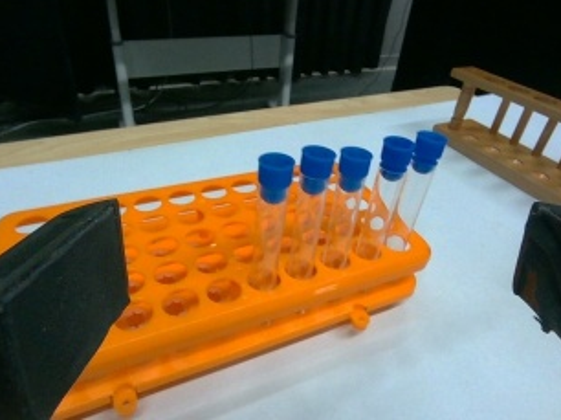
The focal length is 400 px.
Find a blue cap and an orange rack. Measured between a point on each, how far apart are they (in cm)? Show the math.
Blue cap: pixel (275, 162), depth ≈ 17.9 cm
Orange rack: pixel (197, 323), depth ≈ 19.1 cm
Difference across the image ≈ 8.5 cm
Depth difference = 19.1 − 17.9 = 1.2 cm
Distance = √(difference across the image² + depth difference²) = √(8.5² + 1.2²) = 8.6 cm
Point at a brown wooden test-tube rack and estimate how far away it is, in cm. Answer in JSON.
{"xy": [543, 176], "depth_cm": 41.3}
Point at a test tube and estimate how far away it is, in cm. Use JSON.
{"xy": [318, 156], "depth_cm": 18.4}
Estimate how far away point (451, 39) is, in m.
1.316
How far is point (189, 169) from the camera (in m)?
0.392
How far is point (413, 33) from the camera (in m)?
1.469
